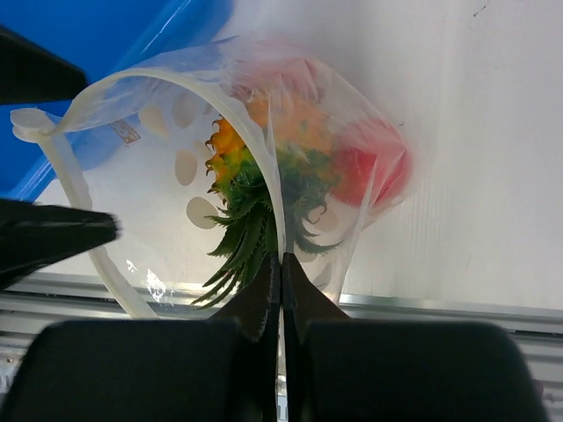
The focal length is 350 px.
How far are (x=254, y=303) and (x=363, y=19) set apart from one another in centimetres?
34.5

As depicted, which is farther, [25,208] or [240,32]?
[240,32]

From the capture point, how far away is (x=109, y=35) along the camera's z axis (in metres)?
0.334

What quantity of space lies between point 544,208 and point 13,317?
0.632 metres

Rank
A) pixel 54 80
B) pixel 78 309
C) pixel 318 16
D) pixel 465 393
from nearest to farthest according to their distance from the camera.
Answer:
pixel 465 393 → pixel 54 80 → pixel 318 16 → pixel 78 309

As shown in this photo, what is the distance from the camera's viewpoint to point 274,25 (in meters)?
0.351

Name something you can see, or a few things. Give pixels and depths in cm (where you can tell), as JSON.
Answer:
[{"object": "zip-top bag", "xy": [167, 132]}, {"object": "zipper", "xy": [70, 176], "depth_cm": 17.5}, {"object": "pineapple", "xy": [255, 176]}]

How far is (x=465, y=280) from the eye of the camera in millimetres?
367

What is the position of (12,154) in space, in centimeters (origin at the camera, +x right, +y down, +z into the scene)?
(-25.6, -5.7, 32.0)

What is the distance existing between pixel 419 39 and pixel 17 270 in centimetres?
37.0

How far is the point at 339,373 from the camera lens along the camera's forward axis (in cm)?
3.1

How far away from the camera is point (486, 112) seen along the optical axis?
341mm

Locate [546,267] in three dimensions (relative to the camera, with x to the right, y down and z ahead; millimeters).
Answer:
(274, 55, 356)

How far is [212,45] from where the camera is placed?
1.143ft

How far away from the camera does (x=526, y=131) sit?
33.9 centimetres

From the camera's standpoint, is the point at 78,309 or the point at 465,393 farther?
the point at 78,309

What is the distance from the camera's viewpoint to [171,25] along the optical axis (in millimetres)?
243

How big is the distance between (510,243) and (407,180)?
4.96 inches
